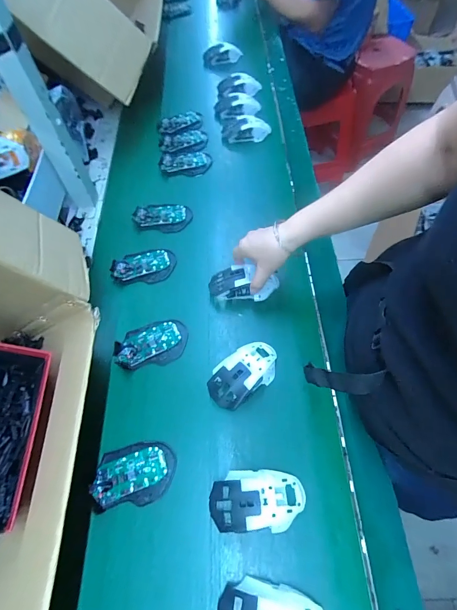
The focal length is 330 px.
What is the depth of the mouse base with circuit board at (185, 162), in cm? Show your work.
Edges: (159, 167), (212, 162)
True size ≈ 11.9 cm
Apparent size = √((212 − 159)² + (167 − 162)²) = 53 px
Depth = focal length × true size / apparent size = 330 × 11.9 / 53 = 74.1 cm
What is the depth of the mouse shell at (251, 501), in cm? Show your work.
Edges: (208, 500), (306, 502)
True size ≈ 11.9 cm
Apparent size = √((306 − 208)² + (502 − 500)²) = 98 px
Depth = focal length × true size / apparent size = 330 × 11.9 / 98 = 40.1 cm
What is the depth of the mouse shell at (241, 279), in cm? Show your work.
Edges: (208, 286), (279, 282)
True size ≈ 11.8 cm
Apparent size = √((279 − 208)² + (286 − 282)²) = 71 px
Depth = focal length × true size / apparent size = 330 × 11.8 / 71 = 54.8 cm
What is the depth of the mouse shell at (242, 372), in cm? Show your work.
Edges: (210, 398), (275, 351)
True size ≈ 11.8 cm
Apparent size = √((275 − 210)² + (398 − 351)²) = 80 px
Depth = focal length × true size / apparent size = 330 × 11.8 / 80 = 48.7 cm
